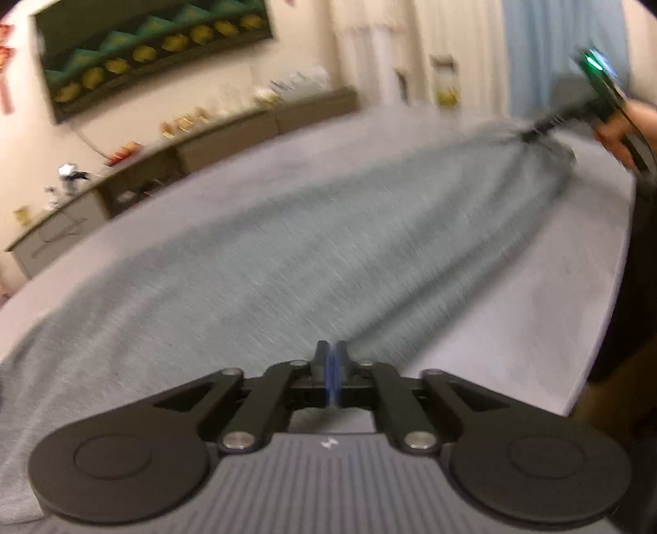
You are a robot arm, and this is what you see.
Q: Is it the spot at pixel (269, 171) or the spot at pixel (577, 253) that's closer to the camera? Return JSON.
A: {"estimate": "spot at pixel (577, 253)"}
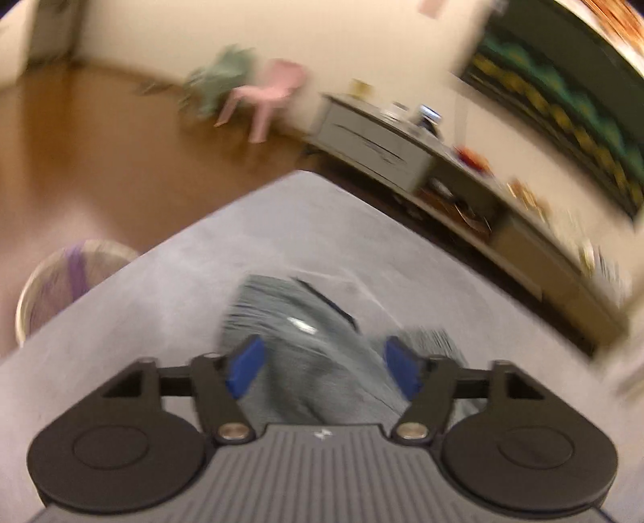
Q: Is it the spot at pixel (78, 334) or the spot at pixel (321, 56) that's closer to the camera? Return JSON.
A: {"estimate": "spot at pixel (78, 334)"}
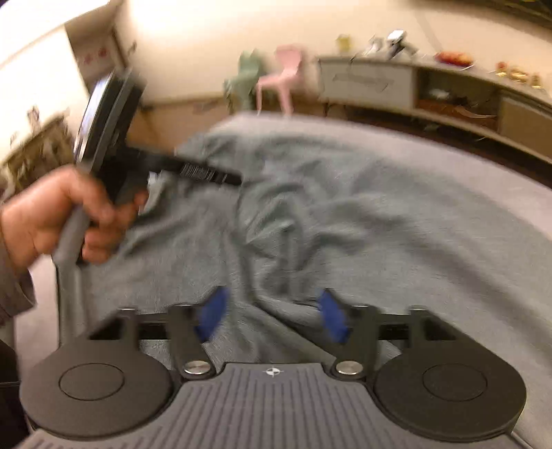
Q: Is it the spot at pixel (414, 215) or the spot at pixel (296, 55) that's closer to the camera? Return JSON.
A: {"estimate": "spot at pixel (414, 215)"}
